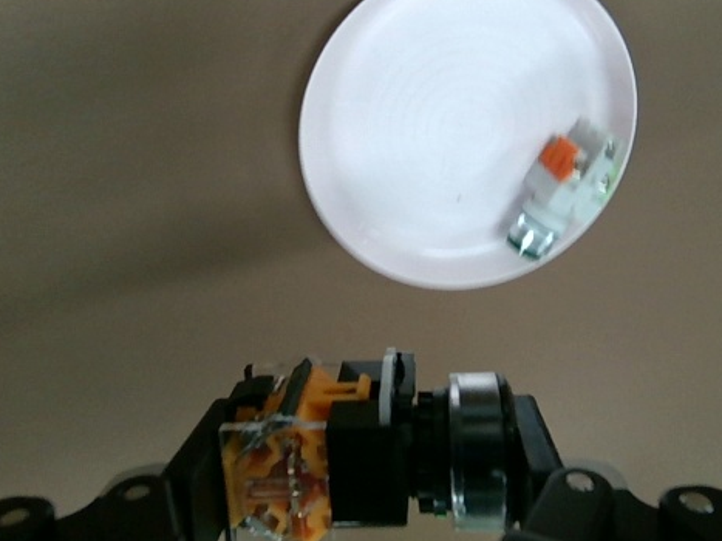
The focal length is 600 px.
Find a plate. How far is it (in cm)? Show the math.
Location: (473, 59)
Edges: (300, 121), (634, 121)
Size in pixels = 634 - 300 = 334 px
Actual size ~ 18.1 cm
Depth = focal length * actual size / size in pixels = 600 * 18.1 / 334 = 32.5 cm
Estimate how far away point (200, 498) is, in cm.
12.2
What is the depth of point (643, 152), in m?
0.361
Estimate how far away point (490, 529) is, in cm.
13.6
